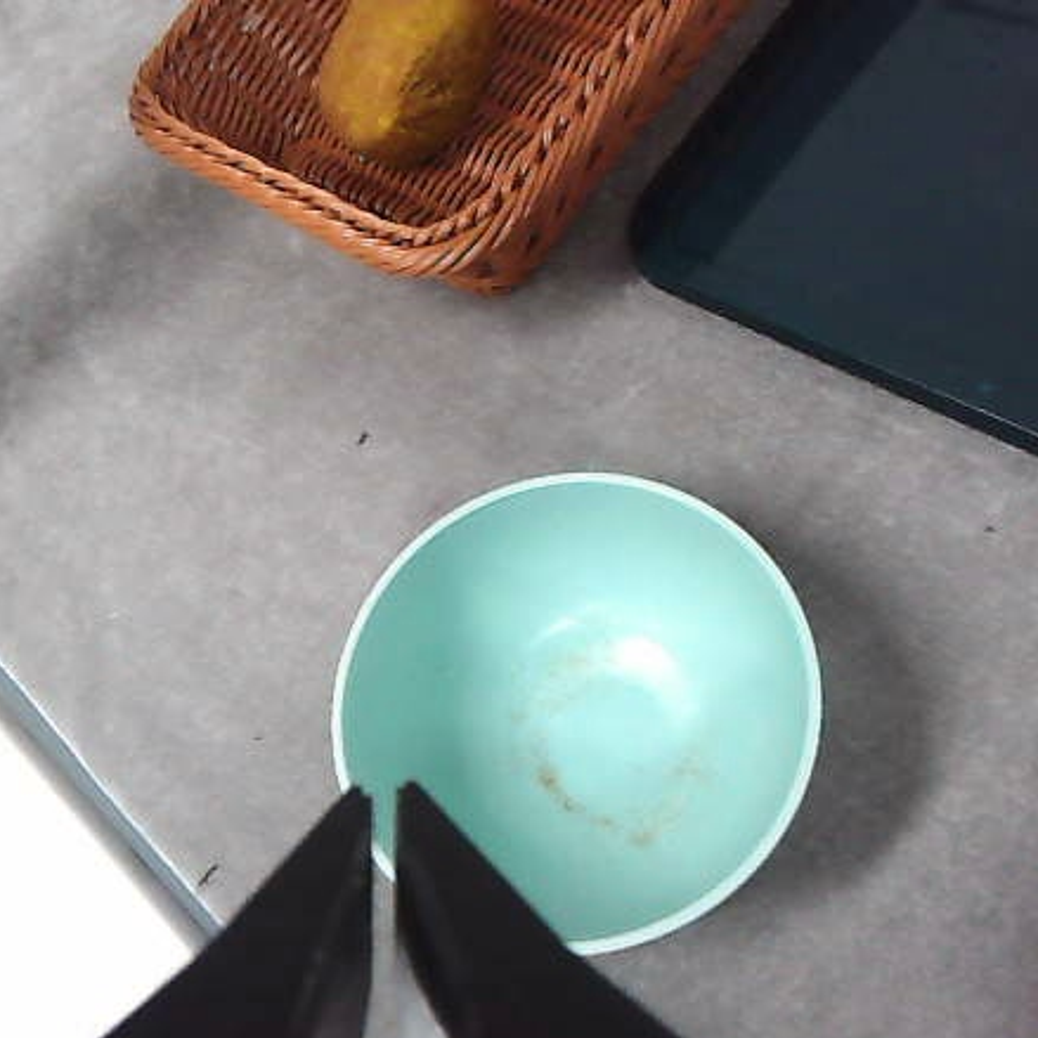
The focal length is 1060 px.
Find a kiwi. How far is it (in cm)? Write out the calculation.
Location: (407, 72)
Opposite edges: (320, 85), (483, 85)
Apparent size = 483 − 320 = 163 px
Real size ≈ 6.0 cm
Distance = focal length × real size / apparent size = 1060 × 6.0 / 163 = 39.0 cm
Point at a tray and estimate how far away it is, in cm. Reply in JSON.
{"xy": [928, 213], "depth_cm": 32.2}
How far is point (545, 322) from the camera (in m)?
0.37
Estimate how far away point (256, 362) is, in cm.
41.5
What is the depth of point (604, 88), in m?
0.32
